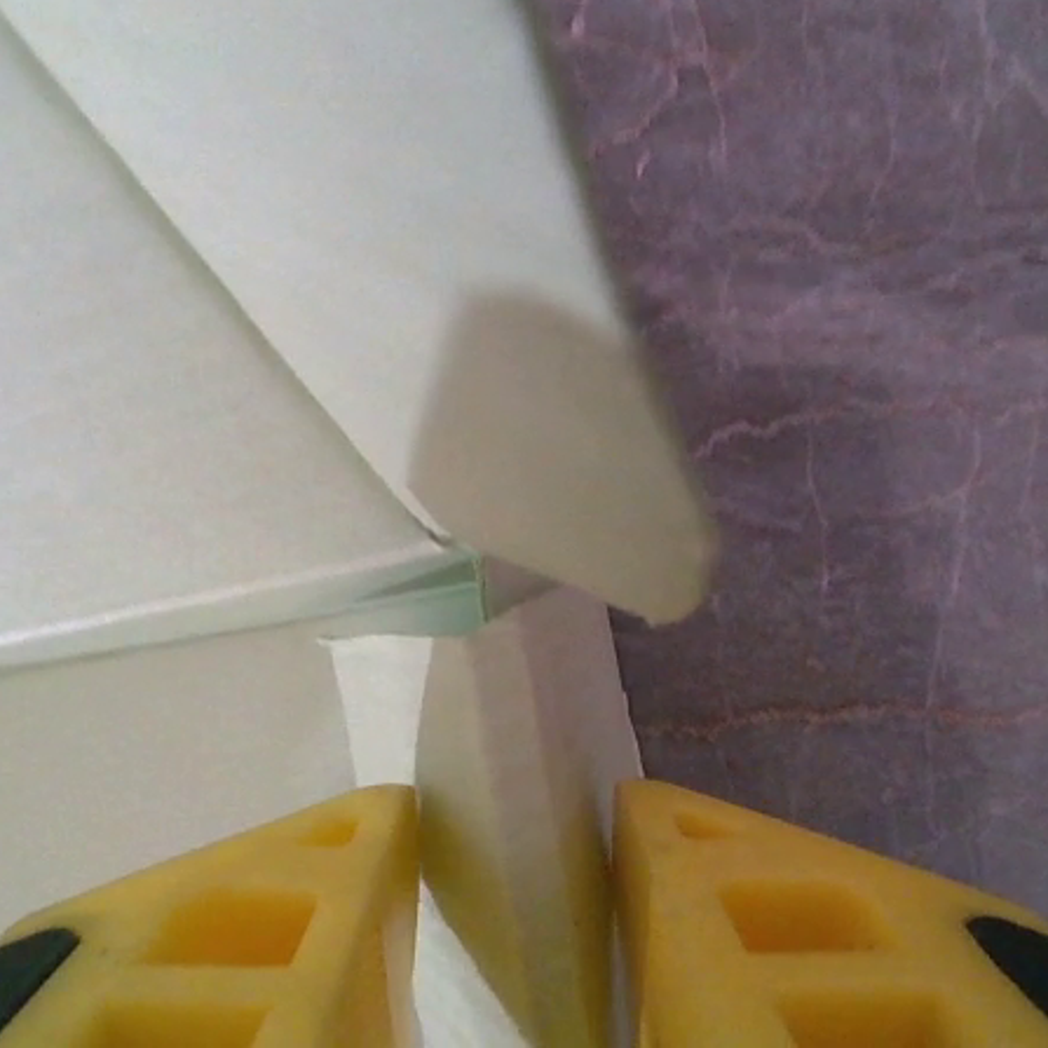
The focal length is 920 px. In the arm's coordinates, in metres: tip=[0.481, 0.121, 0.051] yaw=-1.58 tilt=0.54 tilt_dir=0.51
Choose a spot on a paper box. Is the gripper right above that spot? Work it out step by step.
Paper box: at (101, 392)
Going straight down, the gripper lands at: (512, 822)
Gap right in the picture: about -0.065 m
Gap up in the picture: about 0.048 m
Picture right, in the arm's axes = (cos(yaw), sin(yaw)) = (cos(-1.58), sin(-1.58)) = (-0.009, -1.000)
Picture up, in the arm's axes = (-sin(yaw), cos(yaw)) = (1.000, -0.009)
Move = gap right * picture right + gap up * picture up = -0.065 * (-0.009, -1.000) + 0.048 * (1.000, -0.009) = (0.049, 0.065) m
Goal = tip + move = (0.481, 0.121) + (0.049, 0.065) = (0.530, 0.186) m
Distance to move = sqrt(0.049^2 + 0.065^2) = 0.081 m
Lined up (within 0.02 m)? 0.081 >= 0.02, so no
